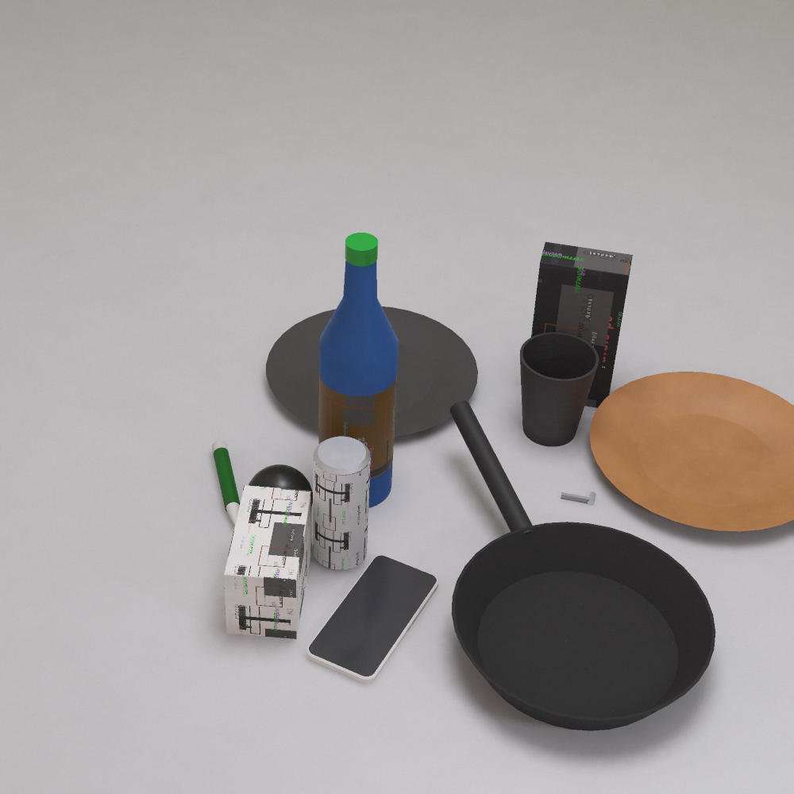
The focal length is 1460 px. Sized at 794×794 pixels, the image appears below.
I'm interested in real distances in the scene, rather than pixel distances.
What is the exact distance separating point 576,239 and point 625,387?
33.1 cm

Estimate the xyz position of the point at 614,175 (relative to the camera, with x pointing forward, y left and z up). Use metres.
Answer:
(2.025, -0.301, 0.307)

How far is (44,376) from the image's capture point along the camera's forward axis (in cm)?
163.8

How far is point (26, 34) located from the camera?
2.286 metres

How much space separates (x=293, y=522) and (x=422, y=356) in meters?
0.383

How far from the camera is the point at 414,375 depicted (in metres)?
1.658

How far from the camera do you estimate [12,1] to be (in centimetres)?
237.4

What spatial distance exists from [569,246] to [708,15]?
1.057 m

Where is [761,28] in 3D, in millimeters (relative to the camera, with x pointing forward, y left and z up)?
(2406, -599, 606)

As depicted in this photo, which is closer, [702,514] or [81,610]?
[81,610]

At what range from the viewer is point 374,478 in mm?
1472

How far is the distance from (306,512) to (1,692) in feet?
1.036

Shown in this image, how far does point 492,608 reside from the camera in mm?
1390

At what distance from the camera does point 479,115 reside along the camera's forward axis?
7.024ft

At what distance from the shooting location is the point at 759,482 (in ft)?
5.059

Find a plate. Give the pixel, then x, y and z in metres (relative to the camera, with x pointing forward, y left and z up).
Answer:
(699, 449), at (1.579, -0.327, -0.057)

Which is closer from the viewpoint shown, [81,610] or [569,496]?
[81,610]

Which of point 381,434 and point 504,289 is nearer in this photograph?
point 381,434

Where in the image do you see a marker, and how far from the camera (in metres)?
(226,479), 1.497 metres
